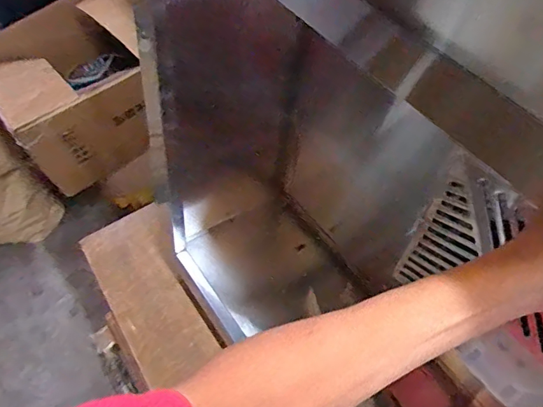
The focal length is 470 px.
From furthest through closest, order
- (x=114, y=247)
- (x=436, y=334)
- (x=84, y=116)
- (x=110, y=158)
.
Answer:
(x=110, y=158)
(x=84, y=116)
(x=114, y=247)
(x=436, y=334)

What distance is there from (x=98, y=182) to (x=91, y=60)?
0.422 meters

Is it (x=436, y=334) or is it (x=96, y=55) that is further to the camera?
(x=96, y=55)

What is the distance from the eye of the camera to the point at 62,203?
5.507 ft

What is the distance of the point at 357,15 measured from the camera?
29.48 inches

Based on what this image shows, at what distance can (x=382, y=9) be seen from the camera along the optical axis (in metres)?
0.771

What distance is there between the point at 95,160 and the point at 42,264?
0.452m

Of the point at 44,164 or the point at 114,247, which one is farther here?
the point at 44,164

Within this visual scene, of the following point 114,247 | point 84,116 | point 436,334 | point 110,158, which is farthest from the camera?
point 110,158

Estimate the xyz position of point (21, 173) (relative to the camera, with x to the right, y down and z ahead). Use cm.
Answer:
(-80.9, -9.7, 157.5)

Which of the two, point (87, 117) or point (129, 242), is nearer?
point (129, 242)

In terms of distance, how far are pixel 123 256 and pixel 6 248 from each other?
1073 millimetres

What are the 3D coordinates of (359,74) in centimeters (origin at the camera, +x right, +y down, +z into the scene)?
(16.1, -23.6, 84.8)

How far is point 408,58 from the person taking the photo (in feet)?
2.800

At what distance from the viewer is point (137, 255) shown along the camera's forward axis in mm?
910

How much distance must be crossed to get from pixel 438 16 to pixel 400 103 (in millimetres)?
178

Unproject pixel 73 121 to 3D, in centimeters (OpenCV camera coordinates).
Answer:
(-59.6, -25.0, 145.3)

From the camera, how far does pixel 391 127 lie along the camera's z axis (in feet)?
3.222

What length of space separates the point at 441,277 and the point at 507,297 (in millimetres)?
43

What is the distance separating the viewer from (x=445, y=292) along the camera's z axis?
0.309 metres

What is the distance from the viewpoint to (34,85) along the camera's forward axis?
4.560 feet

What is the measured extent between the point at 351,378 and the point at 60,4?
1.560 metres

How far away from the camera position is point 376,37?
0.800m
